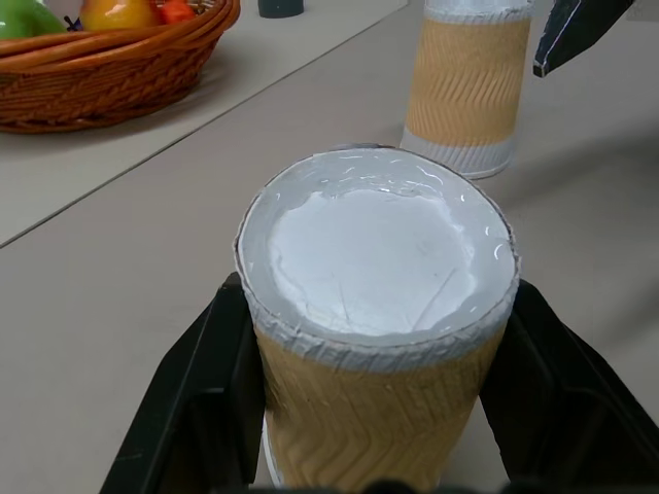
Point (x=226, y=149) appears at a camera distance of 27 cm.
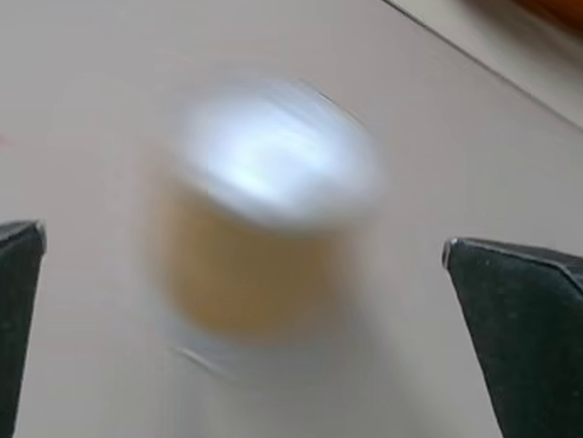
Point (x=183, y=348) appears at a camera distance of 22 cm.
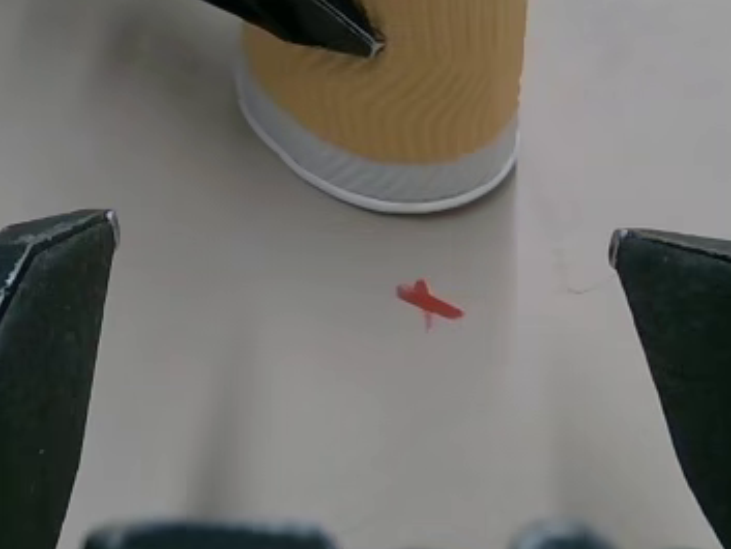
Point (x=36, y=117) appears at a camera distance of 21 cm.
